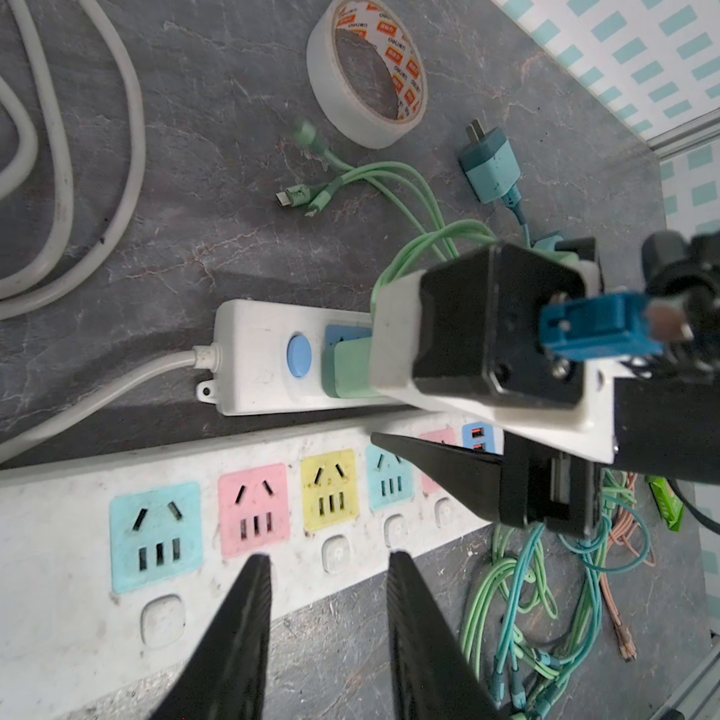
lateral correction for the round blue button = Left by 1.4 centimeters
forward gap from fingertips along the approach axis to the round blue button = 11.9 centimeters
